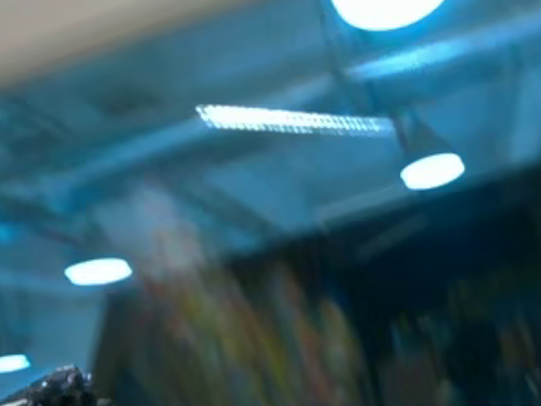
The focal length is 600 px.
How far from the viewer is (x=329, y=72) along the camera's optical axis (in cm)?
165.8

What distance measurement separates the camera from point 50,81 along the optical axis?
139.6 cm

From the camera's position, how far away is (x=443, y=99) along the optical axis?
1.692 m

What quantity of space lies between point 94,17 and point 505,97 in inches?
43.49

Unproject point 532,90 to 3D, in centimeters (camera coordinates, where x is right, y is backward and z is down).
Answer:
(76.1, -162.1, -32.8)

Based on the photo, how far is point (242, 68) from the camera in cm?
165.7

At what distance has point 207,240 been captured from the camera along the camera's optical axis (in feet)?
5.517

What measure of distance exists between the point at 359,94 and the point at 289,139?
0.241 metres

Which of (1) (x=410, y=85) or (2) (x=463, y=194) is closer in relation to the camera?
(2) (x=463, y=194)

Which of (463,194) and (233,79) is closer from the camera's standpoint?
(463,194)

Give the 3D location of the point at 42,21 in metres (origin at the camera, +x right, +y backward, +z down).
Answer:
(-0.445, -1.270, -0.364)

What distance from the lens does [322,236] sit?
158.8 cm

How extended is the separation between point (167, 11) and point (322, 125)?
0.646 m

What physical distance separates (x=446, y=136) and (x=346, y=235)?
43.9cm

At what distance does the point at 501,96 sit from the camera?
5.401 ft

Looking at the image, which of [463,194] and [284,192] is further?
[284,192]

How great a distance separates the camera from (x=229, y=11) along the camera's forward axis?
1.233 m

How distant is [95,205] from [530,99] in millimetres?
1283

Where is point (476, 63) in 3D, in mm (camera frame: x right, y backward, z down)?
(606, -1671, -413)

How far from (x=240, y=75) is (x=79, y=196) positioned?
1.877 ft

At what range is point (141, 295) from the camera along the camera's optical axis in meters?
1.701
